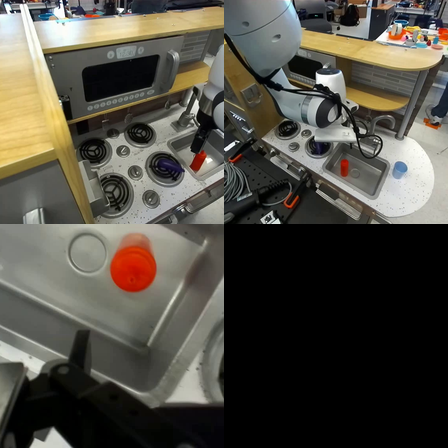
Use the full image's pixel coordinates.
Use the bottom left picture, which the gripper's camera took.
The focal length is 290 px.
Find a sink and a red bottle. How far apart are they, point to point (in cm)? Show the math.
Sink: at (39, 262), depth ≈ 29.9 cm
Red bottle: at (133, 268), depth ≈ 20.6 cm
Offset across the image ≈ 9.5 cm
Depth offset = 29.9 - 20.6 = 9.3 cm
Distance = sqrt(offset across the image^2 + depth offset^2) = sqrt(9.5^2 + 9.3^2) = 13.3 cm
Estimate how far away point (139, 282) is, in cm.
21.3
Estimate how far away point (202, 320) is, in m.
0.231
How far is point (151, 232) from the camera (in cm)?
28.6
